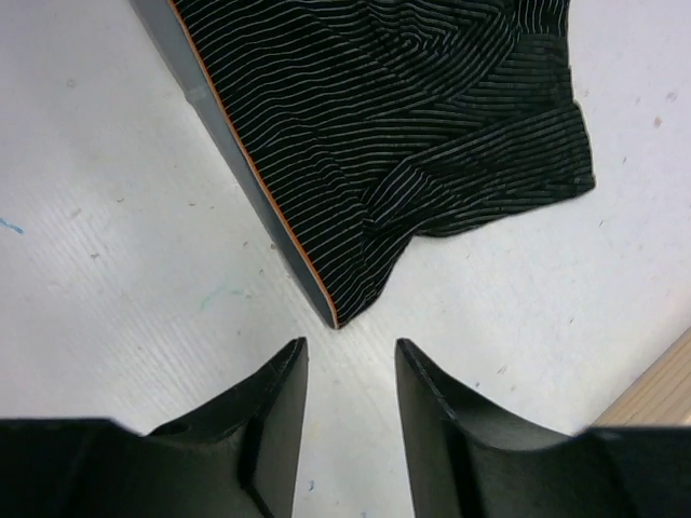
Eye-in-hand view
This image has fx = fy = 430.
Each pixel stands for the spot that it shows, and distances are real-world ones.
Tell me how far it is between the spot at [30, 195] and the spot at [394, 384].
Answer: roughly 225 millimetres
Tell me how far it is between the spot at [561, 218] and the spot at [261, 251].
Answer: roughly 209 millimetres
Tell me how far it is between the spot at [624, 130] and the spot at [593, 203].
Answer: roughly 65 millimetres
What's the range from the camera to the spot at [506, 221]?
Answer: About 287 millimetres.
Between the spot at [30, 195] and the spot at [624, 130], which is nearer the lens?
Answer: The spot at [30, 195] is nearer the lens.
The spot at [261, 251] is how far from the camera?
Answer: About 244 millimetres.
